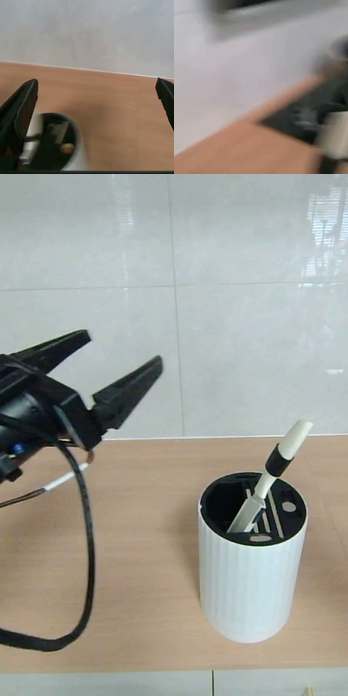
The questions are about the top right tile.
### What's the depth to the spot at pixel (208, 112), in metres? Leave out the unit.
0.814

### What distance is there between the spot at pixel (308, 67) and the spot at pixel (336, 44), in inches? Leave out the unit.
10.6

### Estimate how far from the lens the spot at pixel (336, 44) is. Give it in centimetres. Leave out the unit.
141.7

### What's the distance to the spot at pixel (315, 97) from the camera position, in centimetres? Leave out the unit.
109.6

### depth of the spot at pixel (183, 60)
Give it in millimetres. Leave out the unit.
691

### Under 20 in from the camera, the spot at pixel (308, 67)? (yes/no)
no

